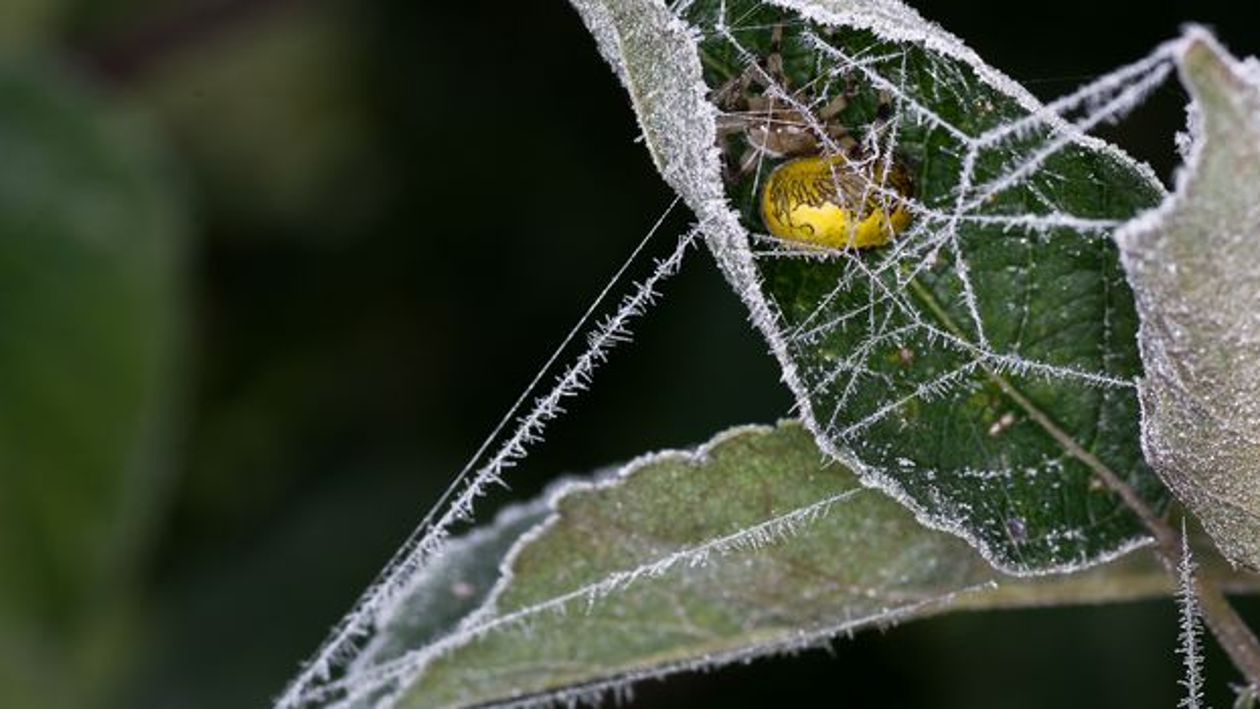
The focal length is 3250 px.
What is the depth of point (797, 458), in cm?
19.3
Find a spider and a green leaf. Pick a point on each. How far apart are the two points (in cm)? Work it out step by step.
Spider: at (813, 161), depth ~ 18.6 cm
Green leaf: at (669, 586), depth ~ 19.7 cm
Gap in the image plane ~ 2.7 cm
Depth gap = 19.7 - 18.6 = 1.1 cm
Straight-line distance = sqrt(gap in the image plane**2 + depth gap**2) = sqrt(2.7**2 + 1.1**2) = 2.9 cm
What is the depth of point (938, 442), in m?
0.192
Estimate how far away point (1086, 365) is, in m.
0.191
